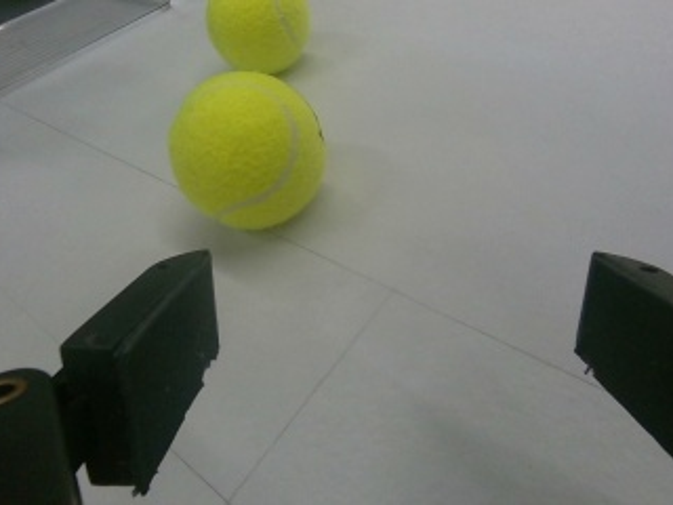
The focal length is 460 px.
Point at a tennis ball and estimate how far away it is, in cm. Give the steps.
Position in the image: (245, 131)
Edges: (221, 74), (271, 224)
Size in the image = sqrt((271 - 221)^2 + (224 - 74)^2) = 158 px
True size ≈ 6.3 cm
Distance = focal length * true size / size in the image = 460 * 6.3 / 158 = 18.3 cm
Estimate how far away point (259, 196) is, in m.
0.181
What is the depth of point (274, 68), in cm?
30.1
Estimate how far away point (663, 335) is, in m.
0.076
